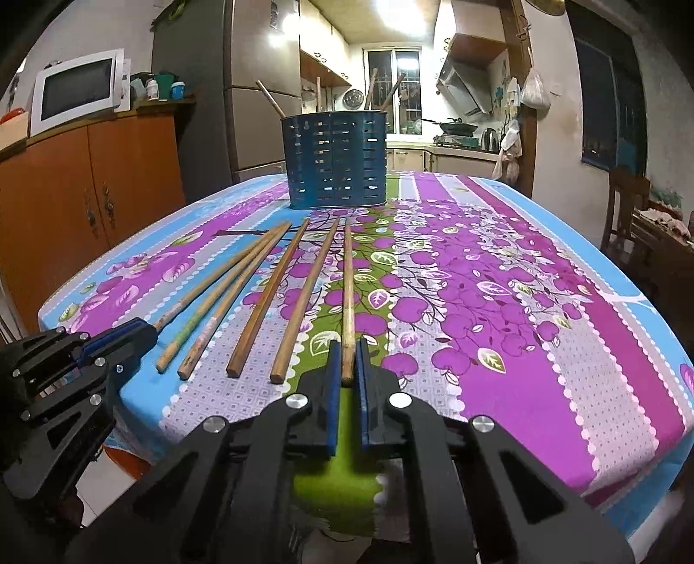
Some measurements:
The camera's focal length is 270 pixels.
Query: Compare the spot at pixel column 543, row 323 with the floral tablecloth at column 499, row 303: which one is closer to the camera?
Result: spot at pixel column 543, row 323
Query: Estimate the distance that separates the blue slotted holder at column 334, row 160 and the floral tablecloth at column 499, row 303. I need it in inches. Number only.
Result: 11.1
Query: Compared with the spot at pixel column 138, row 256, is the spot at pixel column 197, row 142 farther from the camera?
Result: yep
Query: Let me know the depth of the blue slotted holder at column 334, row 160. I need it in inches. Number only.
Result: 13.3
